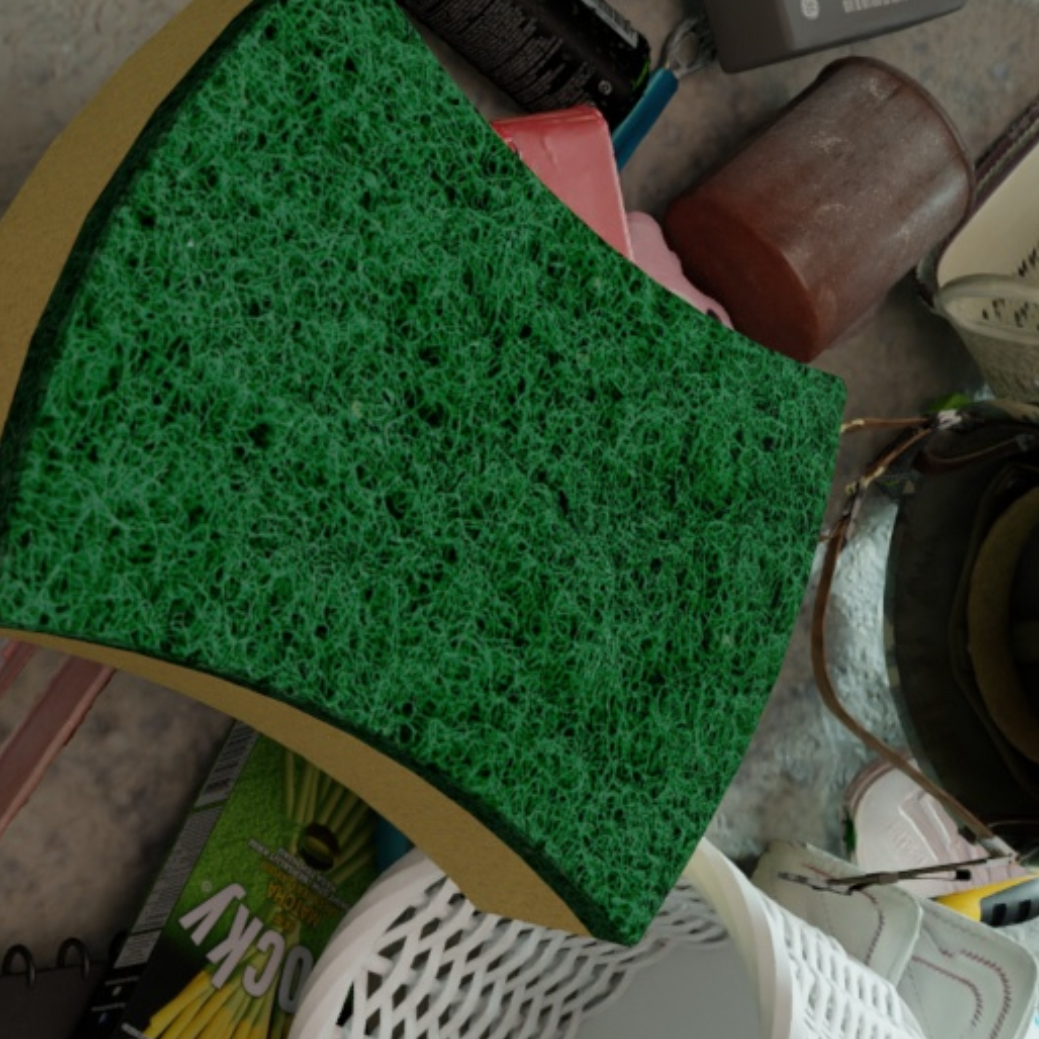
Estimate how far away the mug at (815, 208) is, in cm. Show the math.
Opposite edges: (713, 300), (940, 103)
Actual span: about 12.8 cm
Span in the image = sqrt((940 - 713)^2 + (300 - 103)^2) = 301 px
Focal length: about 1850 px
Depth = focal length * actual span / span in the image = 1850 * 12.8 / 301 = 78.7 cm
